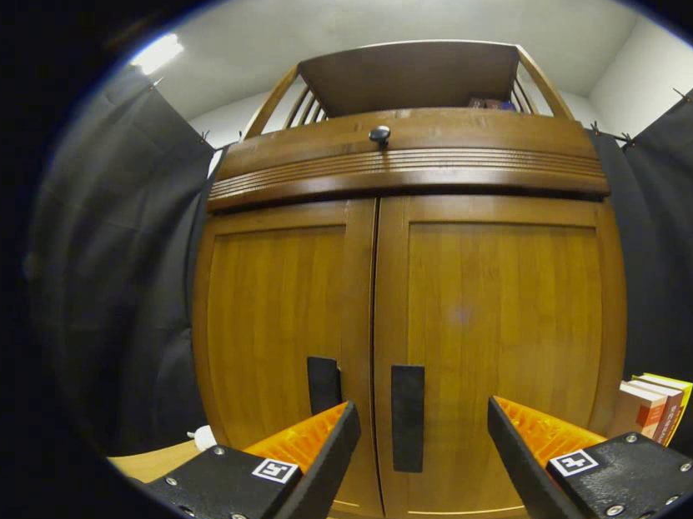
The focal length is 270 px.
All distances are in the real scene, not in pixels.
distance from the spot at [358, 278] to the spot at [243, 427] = 30.8 cm
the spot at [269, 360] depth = 30.6 cm
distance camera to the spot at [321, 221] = 32.3 cm
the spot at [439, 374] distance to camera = 23.6 cm
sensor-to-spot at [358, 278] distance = 28.9 cm
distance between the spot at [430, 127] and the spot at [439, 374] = 34.5 cm
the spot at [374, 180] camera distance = 30.3 cm
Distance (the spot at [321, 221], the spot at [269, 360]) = 20.3 cm
